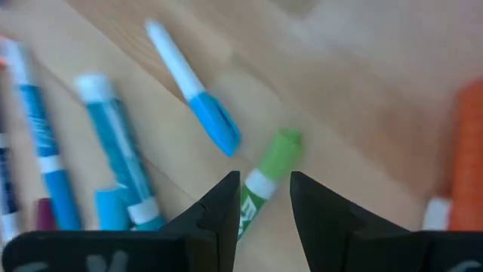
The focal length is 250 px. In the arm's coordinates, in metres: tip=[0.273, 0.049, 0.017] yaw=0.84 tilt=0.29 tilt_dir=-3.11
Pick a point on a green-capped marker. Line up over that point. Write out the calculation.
Green-capped marker: at (269, 170)
Where the gripper would land: (269, 167)
Gap right in the picture: about 0.000 m
Gap up in the picture: about -0.001 m
Picture right, in the arm's axes = (cos(yaw), sin(yaw)) = (cos(0.84), sin(0.84)) = (0.667, 0.745)
Picture up, in the arm's axes = (-sin(yaw), cos(yaw)) = (-0.745, 0.667)
Move = gap right * picture right + gap up * picture up = 0.000 * (0.667, 0.745) + (-0.001) * (-0.745, 0.667) = (0.001, -0.001) m
New position = tip + move = (0.273, 0.049) + (0.001, -0.001) = (0.274, 0.048) m
Distance to move = sqrt(0.001^2 + (-0.001)^2) = 0.001 m
Lined up already (within 0.02 m)? 0.001 < 0.02, so yes
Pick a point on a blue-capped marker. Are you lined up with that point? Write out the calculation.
Blue-capped marker: at (198, 106)
Where the gripper would land: (269, 167)
Gap right in the picture: about -0.039 m
Gap up in the picture: about 0.030 m
Picture right, in the arm's axes = (cos(yaw), sin(yaw)) = (cos(0.84), sin(0.84)) = (0.667, 0.745)
Picture up, in the arm's axes = (-sin(yaw), cos(yaw)) = (-0.745, 0.667)
Move = gap right * picture right + gap up * picture up = -0.039 * (0.667, 0.745) + 0.030 * (-0.745, 0.667) = (-0.048, -0.009) m
New position = tip + move = (0.273, 0.049) + (-0.048, -0.009) = (0.225, 0.040) m
Distance to move = sqrt((-0.048)^2 + (-0.009)^2) = 0.049 m
Lined up (within 0.02 m)? 0.049 >= 0.02, so no
